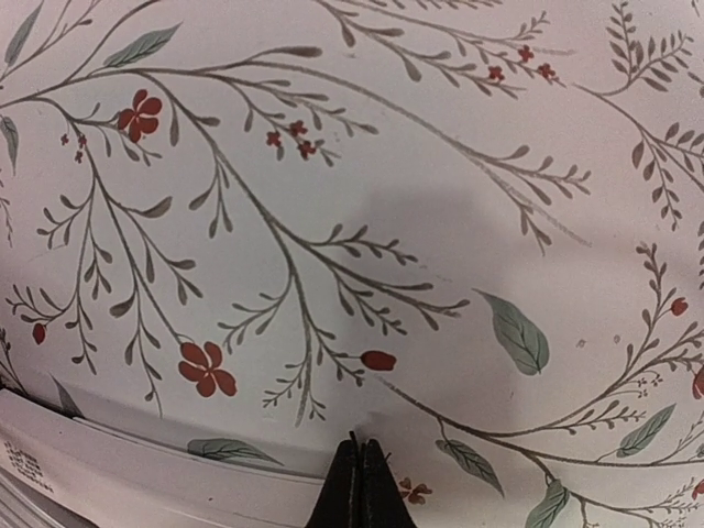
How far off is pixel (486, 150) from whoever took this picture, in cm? 7.9
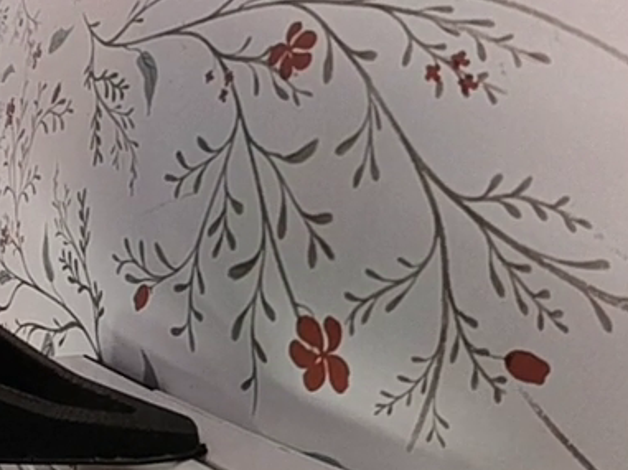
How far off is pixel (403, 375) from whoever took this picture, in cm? 10.7
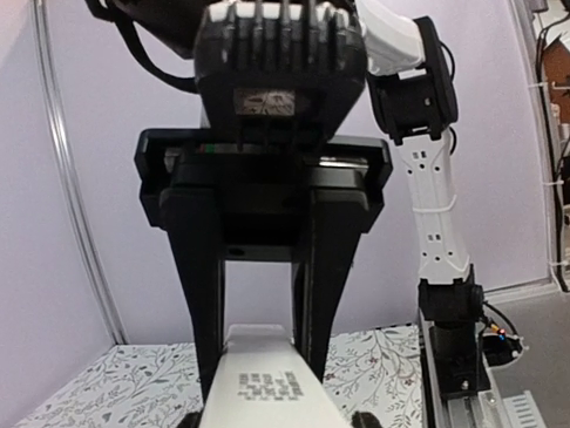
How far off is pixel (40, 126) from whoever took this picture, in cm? 82.2
